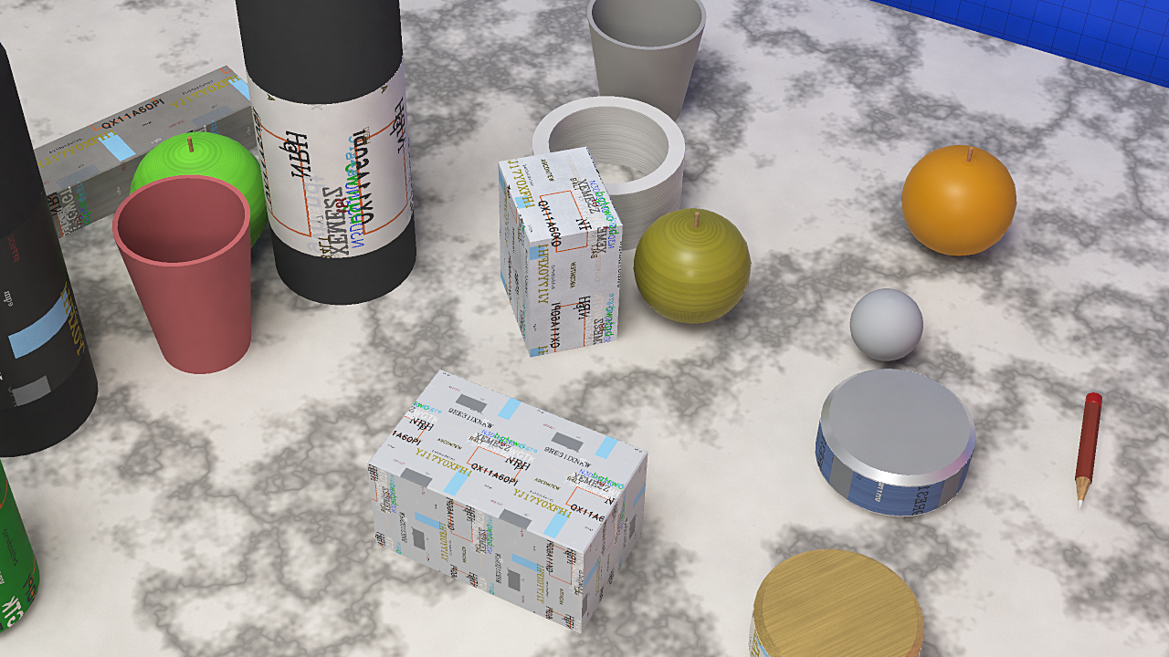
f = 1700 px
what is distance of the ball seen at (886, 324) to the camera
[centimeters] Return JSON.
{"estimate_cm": 98.2}
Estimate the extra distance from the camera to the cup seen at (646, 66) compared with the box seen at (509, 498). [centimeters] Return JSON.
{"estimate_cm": 25.8}
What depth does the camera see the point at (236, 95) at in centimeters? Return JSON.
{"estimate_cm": 111.6}
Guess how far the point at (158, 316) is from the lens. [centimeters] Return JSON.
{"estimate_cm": 95.5}
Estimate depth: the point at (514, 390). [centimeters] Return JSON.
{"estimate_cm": 98.9}
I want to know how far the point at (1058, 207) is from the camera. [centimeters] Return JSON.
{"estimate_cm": 111.0}
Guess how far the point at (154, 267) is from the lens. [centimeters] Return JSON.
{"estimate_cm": 91.7}
